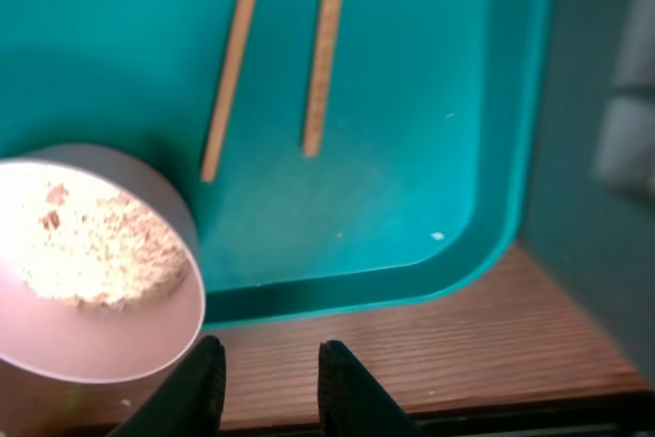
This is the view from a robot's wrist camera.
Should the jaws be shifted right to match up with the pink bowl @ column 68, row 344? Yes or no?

No

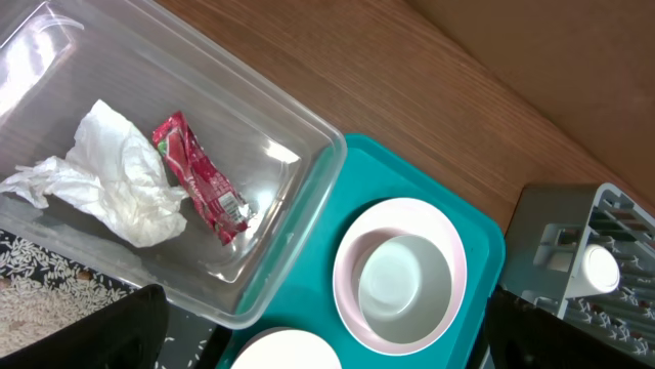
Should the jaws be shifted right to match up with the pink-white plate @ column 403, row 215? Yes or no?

Yes

